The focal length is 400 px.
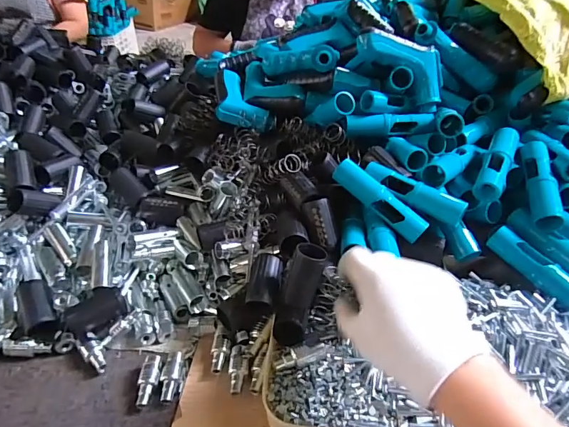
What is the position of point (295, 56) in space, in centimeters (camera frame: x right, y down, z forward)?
(1.6, -23.3, 59.3)

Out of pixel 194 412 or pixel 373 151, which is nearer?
pixel 194 412

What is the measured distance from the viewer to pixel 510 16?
55.7cm

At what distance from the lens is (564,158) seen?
469mm

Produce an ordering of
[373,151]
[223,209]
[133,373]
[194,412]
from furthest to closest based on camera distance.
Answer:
1. [223,209]
2. [373,151]
3. [133,373]
4. [194,412]

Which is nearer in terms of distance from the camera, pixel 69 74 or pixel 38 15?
pixel 69 74

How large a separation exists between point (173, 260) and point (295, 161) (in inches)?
8.15

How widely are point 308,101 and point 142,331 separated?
14.56 inches

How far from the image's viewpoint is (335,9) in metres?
0.665

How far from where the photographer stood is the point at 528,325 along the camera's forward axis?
385mm

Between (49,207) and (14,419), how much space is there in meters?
0.273

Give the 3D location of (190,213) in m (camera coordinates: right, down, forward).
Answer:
(-0.135, 0.000, 0.585)

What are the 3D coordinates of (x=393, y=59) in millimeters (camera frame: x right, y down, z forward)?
(144, -203, 530)

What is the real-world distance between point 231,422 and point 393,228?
260mm

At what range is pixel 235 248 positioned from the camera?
1.631 ft

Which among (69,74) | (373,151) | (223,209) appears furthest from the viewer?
(69,74)

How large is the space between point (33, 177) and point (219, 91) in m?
0.297

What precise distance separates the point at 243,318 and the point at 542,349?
294 millimetres

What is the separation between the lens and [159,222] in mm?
609

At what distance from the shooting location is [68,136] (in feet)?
2.228

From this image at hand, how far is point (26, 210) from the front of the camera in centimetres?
54.2

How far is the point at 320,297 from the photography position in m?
0.426

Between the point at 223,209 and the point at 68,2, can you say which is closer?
the point at 223,209
